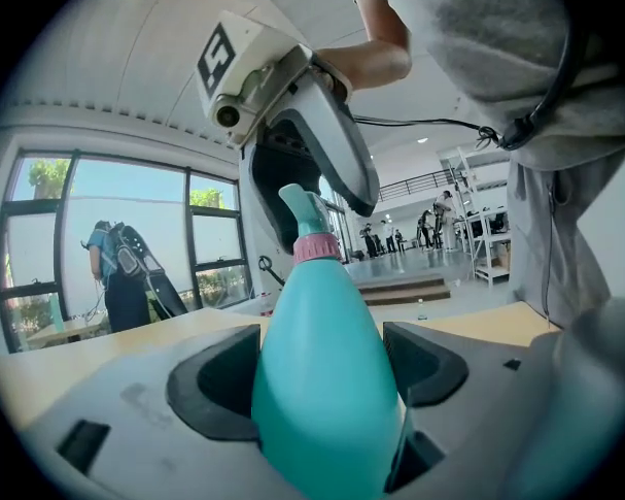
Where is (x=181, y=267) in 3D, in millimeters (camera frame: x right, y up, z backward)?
(-1872, -247, -1862)

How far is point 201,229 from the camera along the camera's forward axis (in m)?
2.155

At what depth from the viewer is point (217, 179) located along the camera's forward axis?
8.069 feet

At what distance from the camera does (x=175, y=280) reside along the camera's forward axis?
1.764 m

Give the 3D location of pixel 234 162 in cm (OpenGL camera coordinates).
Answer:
(-137.8, 153.1, -237.0)

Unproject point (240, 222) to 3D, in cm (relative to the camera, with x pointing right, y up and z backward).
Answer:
(-135.9, 52.4, -277.6)

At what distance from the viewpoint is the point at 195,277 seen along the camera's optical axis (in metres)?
1.993

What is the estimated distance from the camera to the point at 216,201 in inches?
96.41

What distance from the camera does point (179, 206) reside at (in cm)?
190.0

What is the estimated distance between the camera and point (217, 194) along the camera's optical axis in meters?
2.471

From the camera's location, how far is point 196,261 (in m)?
2.035

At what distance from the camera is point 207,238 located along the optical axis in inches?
87.94
